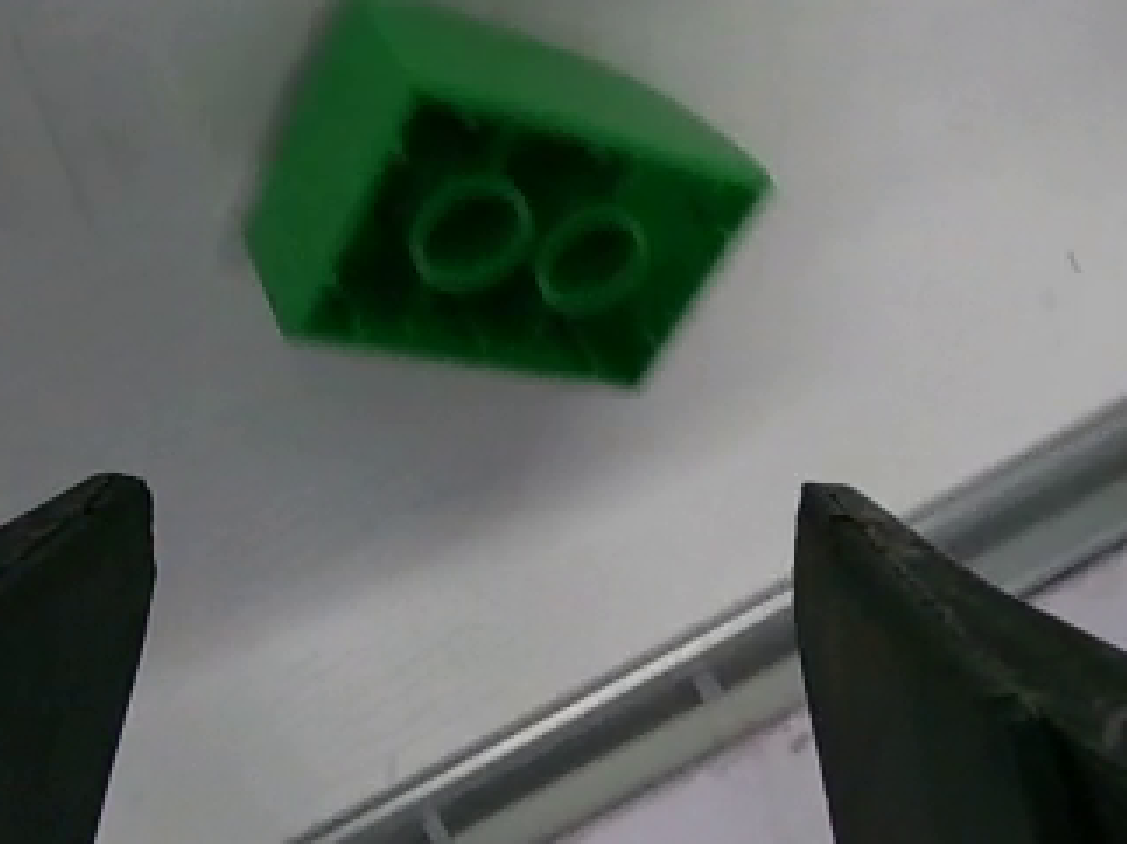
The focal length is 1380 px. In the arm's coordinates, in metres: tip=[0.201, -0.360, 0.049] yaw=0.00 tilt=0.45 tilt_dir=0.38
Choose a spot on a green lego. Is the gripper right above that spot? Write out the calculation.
Green lego: pixel (484, 201)
Where the gripper would land: (363, 321)
Error right in the picture ~ 0.009 m
Error up in the picture ~ 0.028 m
Picture right, in the arm's axes = (cos(yaw), sin(yaw)) = (cos(0.00), sin(0.00)) = (1.000, 0.000)
Picture up, in the arm's axes = (-sin(yaw), cos(yaw)) = (0.000, 1.000)
Move = error right * picture right + error up * picture up = 0.009 * (1.000, 0.000) + 0.028 * (0.000, 1.000) = (0.009, 0.028) m
Target = tip + move = (0.201, -0.360) + (0.009, 0.028) = (0.210, -0.332) m
Length of the move = sqrt(0.009**2 + 0.028**2) = 0.029 m
Lined up (within 0.02 m)? 0.029 >= 0.02, so no
